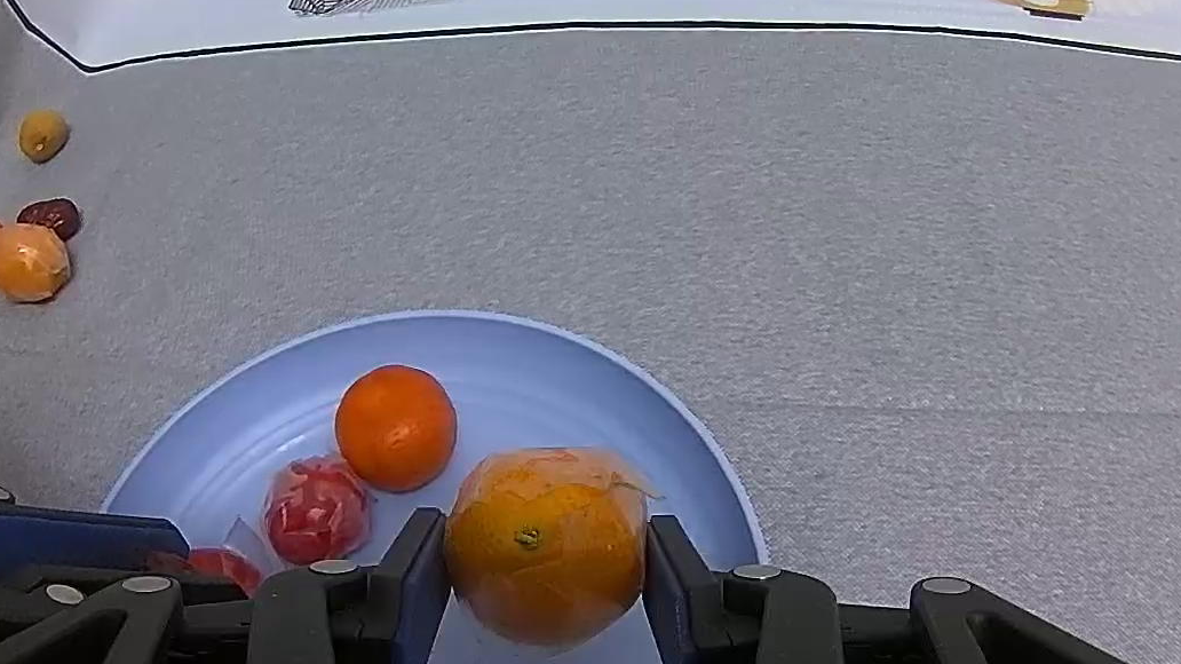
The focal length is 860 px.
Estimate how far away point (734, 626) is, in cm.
10.0
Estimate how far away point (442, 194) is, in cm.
34.1
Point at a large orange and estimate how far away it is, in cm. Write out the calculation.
Pixel: (393, 425)
Opposite edges: (395, 365), (395, 491)
Apparent size = 491 − 365 = 126 px
Real size ≈ 3.7 cm
Distance = focal length × real size / apparent size = 860 × 3.7 / 126 = 25.3 cm
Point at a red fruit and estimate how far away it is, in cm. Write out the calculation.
Pixel: (316, 513)
Opposite edges: (264, 511), (369, 511)
Apparent size = 369 − 264 = 105 px
Real size ≈ 3.0 cm
Distance = focal length × real size / apparent size = 860 × 3.0 / 105 = 24.6 cm
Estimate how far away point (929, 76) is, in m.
0.35
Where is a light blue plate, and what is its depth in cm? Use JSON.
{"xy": [526, 384], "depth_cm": 26.2}
